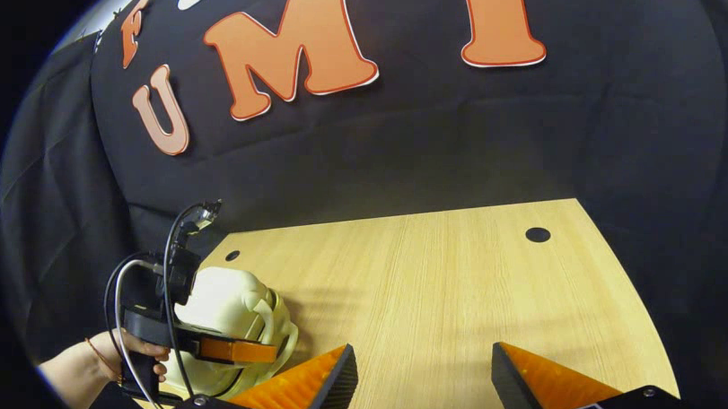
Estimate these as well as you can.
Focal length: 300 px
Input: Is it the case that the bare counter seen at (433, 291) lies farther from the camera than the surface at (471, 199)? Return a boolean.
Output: False
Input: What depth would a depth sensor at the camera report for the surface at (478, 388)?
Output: 0.296 m.
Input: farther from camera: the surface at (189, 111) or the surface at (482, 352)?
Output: The surface at (189, 111).
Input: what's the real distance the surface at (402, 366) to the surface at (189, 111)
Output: 0.799 m.
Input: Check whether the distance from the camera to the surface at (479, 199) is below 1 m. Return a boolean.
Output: True
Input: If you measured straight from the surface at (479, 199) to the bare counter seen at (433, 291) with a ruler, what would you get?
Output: 0.300 m.
